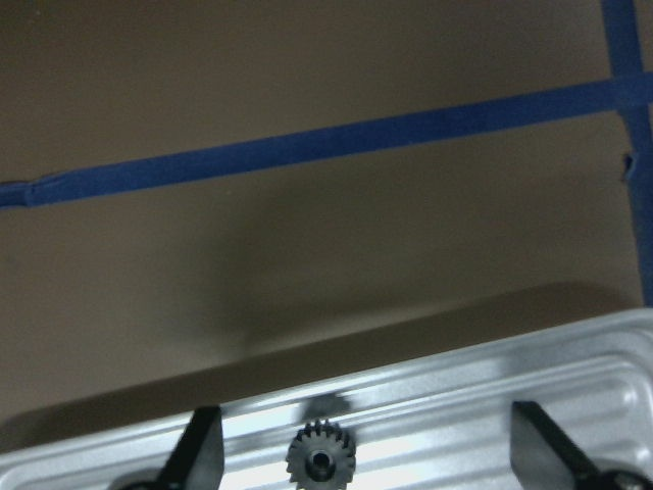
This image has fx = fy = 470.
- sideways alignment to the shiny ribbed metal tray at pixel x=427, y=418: 2.0 centimetres right
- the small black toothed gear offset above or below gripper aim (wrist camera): 0.9 centimetres down
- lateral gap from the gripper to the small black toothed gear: 1.4 centimetres left
